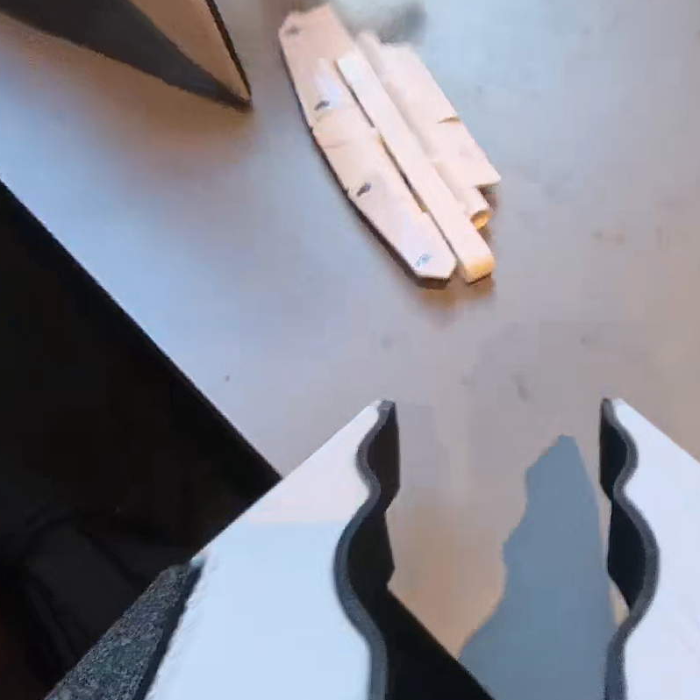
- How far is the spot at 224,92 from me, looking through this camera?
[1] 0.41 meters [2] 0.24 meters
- 2
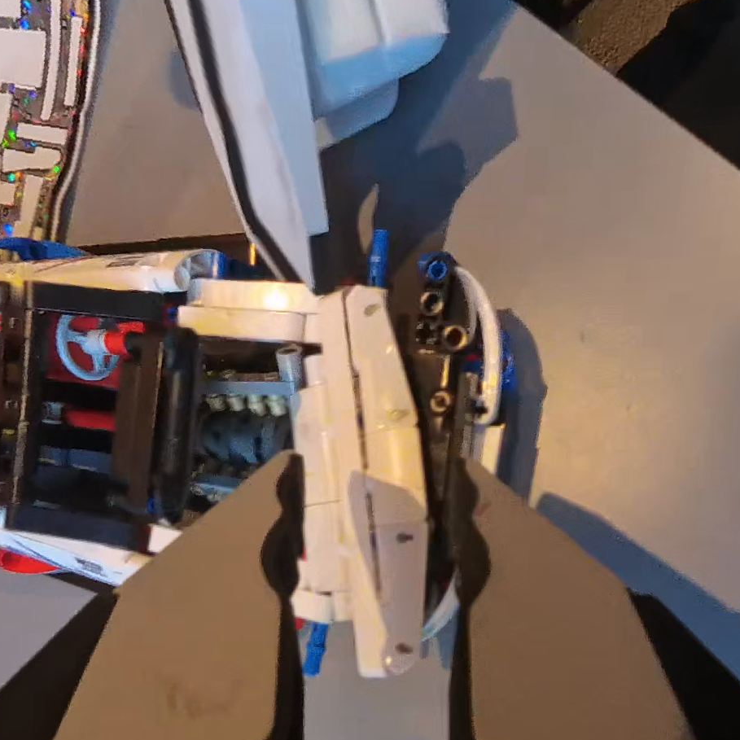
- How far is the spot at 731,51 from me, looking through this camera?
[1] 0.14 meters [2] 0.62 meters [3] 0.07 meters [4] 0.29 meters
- 4
